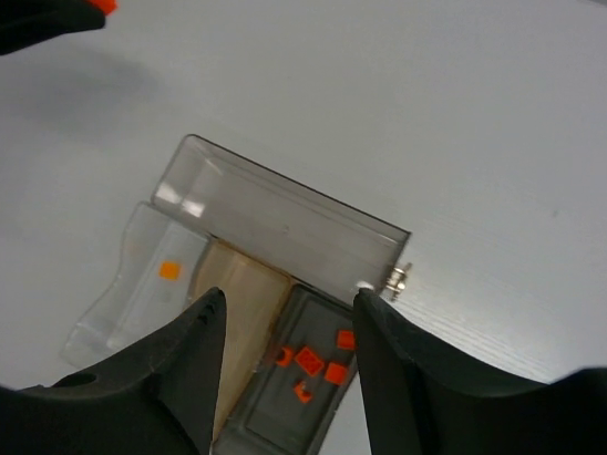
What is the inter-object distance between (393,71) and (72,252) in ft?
1.288

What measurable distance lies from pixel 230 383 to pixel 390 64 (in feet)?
1.185

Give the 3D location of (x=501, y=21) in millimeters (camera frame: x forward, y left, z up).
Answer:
(447, -202, 211)

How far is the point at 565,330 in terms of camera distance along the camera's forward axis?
1.293 feet

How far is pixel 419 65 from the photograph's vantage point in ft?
1.476

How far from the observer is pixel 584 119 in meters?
0.422

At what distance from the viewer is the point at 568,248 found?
40.5 centimetres

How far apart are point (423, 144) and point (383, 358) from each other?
0.370 meters

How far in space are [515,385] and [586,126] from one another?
0.443 metres

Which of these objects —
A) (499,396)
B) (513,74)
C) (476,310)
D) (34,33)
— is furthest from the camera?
(513,74)

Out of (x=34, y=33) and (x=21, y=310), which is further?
(x=21, y=310)

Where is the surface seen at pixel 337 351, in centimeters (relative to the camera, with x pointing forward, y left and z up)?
(41.4, -3.2, -11.8)

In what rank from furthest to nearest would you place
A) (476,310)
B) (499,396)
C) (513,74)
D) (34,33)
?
(513,74), (476,310), (34,33), (499,396)

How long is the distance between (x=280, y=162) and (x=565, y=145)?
0.909ft

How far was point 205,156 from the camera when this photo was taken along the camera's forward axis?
0.463m

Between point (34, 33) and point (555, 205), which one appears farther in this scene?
point (555, 205)

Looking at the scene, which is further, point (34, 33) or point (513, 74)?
point (513, 74)

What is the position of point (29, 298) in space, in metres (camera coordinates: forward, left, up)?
(0.462, 0.298, -0.077)

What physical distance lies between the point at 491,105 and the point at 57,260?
18.98 inches

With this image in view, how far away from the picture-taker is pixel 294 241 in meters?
0.437

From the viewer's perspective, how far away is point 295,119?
1.500ft

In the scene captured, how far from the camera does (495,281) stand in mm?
408

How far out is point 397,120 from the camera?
44.4 cm
